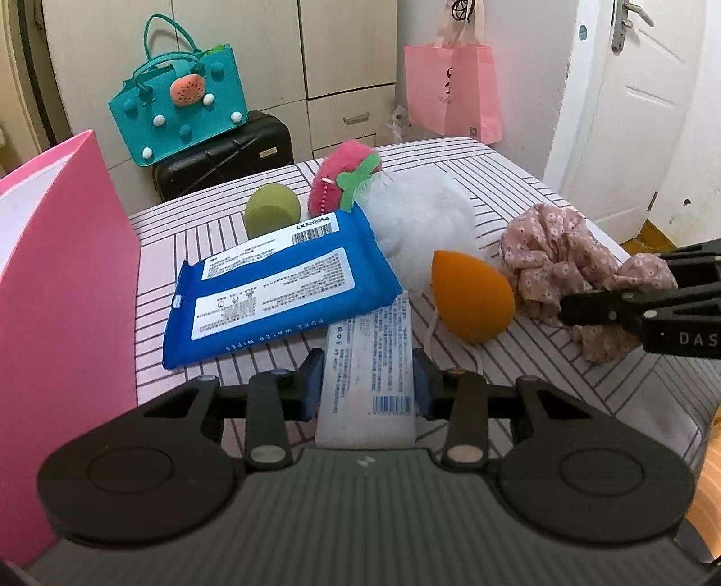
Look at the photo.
what depth is the orange sponge located at [471, 303] at
Answer:
0.156 metres
Does the camera see the surface at [374, 91] from a shorter distance than the white tissue pack located at [367, 383]? Yes or no?
Answer:
No
Which lies at a shorter distance from the camera: the surface at [312, 359] or the surface at [611, 104]?
Answer:
The surface at [312, 359]
Find the depth of the surface at [430, 128].
Answer:
0.893 metres
